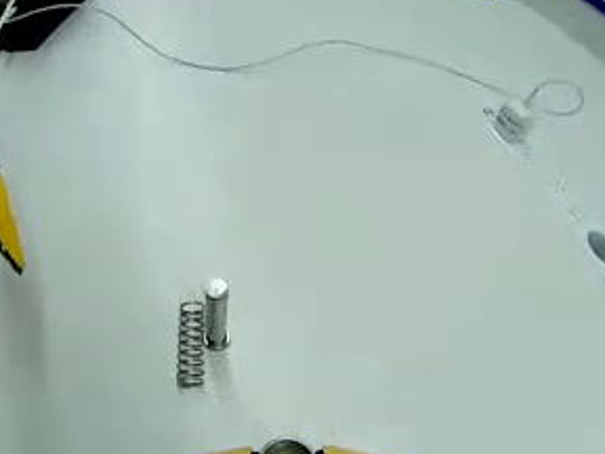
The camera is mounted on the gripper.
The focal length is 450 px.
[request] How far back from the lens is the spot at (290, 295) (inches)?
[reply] 11.2 in from the camera.
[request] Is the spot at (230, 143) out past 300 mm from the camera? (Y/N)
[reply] Y
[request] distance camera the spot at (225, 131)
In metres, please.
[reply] Depth: 0.383 m.
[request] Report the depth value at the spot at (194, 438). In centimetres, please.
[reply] Estimated at 21.5 cm.
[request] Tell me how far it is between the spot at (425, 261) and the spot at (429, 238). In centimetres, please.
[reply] Around 2.5 cm, point to point.
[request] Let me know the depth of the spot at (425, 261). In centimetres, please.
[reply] Roughly 32.2 cm from the viewpoint.
